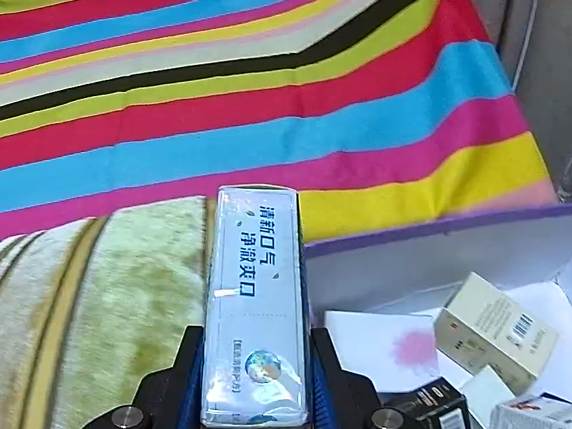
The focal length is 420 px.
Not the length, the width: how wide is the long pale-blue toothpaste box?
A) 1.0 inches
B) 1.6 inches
A)
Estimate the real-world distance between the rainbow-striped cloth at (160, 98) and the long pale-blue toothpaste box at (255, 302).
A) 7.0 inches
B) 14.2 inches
B)
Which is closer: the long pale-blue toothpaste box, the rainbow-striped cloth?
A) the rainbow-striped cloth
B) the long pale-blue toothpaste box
B)
